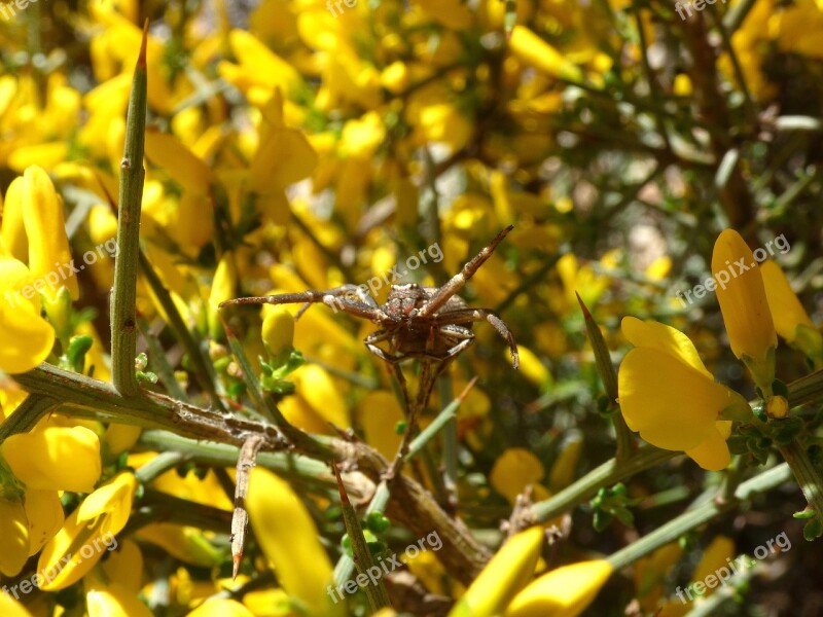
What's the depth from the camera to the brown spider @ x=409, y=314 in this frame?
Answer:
9 centimeters
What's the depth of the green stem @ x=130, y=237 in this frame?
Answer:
8 centimeters
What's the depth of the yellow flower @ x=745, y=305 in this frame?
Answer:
9 centimeters
